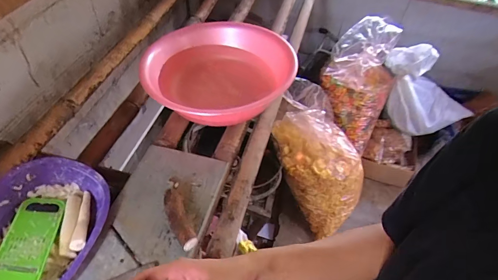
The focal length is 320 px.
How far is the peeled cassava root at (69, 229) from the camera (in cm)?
64.6
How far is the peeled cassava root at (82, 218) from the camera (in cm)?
65.3
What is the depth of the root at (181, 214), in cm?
66.3
